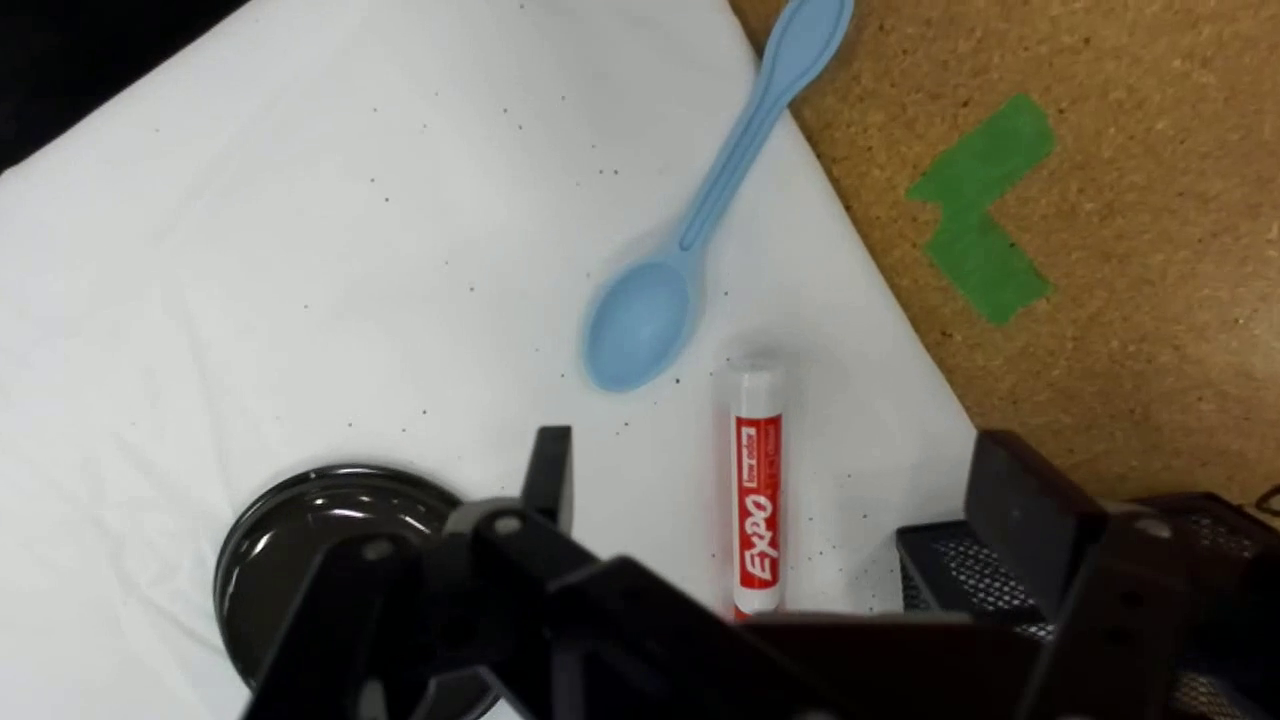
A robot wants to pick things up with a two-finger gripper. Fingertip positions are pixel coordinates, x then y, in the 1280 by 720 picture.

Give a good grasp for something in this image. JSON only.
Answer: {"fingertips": [[703, 486], [808, 488]]}

